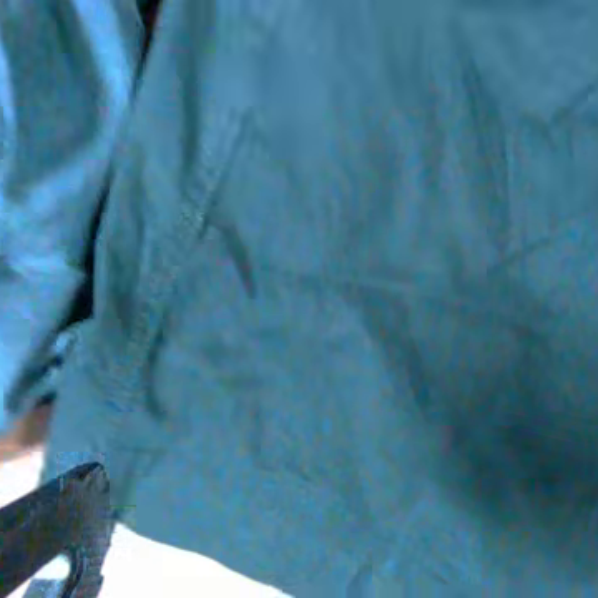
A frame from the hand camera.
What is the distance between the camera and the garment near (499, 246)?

~24.1 centimetres.

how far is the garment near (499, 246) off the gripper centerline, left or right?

5.5 centimetres right.

